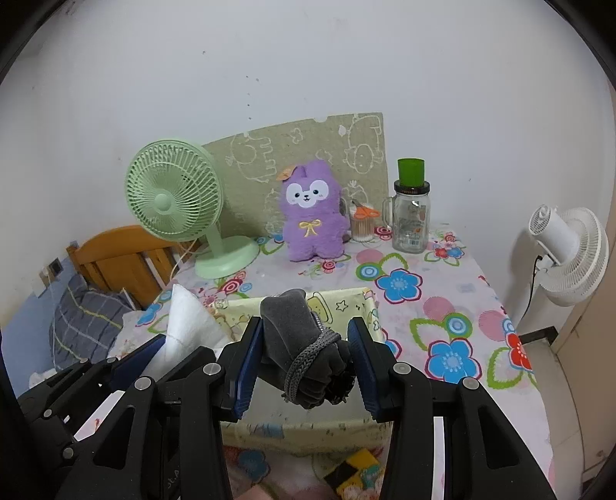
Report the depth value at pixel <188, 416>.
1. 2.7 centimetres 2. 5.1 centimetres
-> 2. 5.1 centimetres
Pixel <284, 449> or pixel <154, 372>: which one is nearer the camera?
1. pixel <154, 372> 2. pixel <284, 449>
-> 1. pixel <154, 372>
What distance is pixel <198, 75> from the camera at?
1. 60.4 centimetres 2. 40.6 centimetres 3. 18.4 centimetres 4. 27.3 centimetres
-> 2. 40.6 centimetres
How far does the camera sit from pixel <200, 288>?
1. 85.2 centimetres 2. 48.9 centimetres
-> 2. 48.9 centimetres
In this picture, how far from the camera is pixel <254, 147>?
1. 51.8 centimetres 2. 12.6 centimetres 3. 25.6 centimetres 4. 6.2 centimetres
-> 1. 51.8 centimetres
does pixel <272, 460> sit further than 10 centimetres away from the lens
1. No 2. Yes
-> 2. Yes
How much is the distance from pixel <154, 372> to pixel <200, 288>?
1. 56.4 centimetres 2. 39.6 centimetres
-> 2. 39.6 centimetres
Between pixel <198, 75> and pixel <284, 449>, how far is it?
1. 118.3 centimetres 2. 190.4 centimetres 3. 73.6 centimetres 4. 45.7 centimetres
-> 3. 73.6 centimetres
